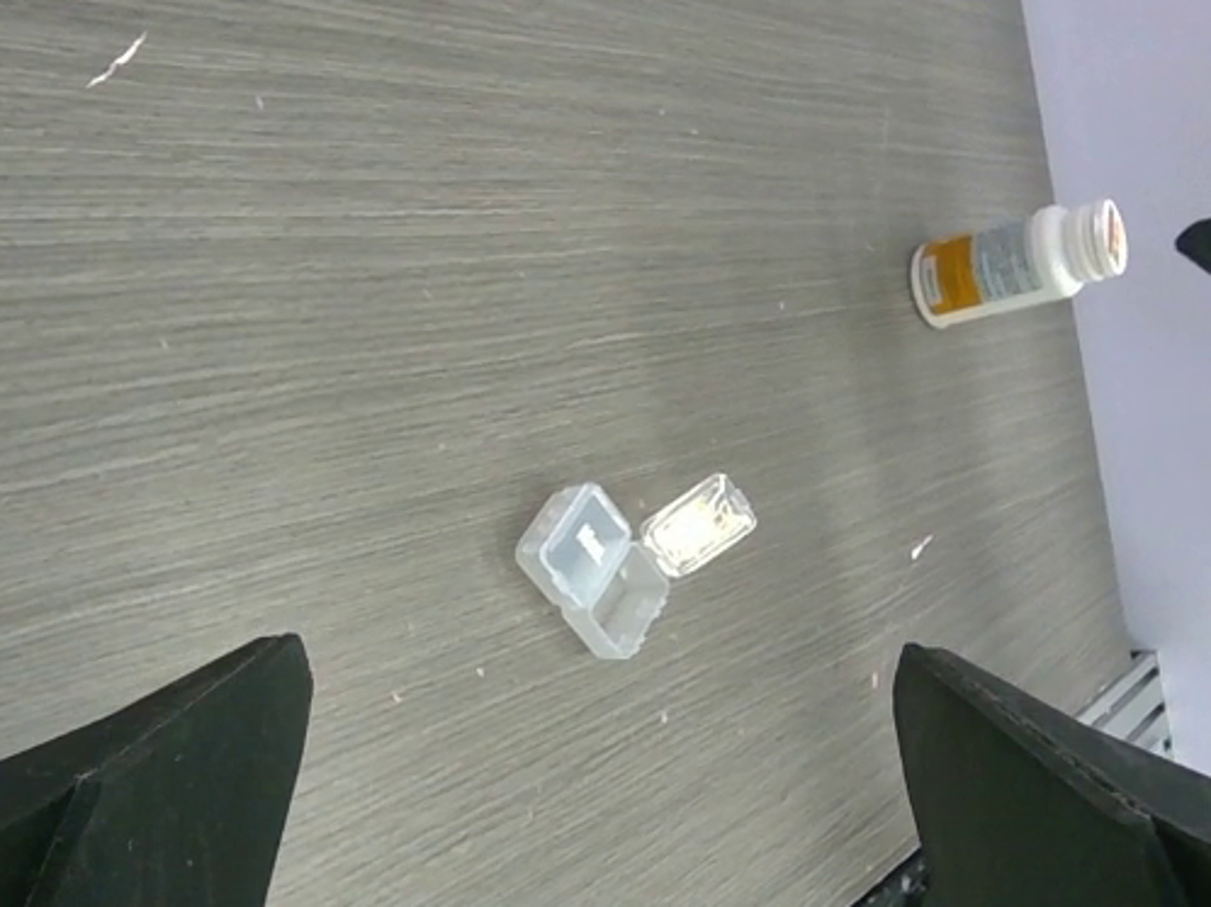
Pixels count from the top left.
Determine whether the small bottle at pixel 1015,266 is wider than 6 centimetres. no
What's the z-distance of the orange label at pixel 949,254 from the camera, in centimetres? 59.0
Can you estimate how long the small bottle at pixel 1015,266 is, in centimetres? 11.2
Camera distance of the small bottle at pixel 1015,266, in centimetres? 56.3
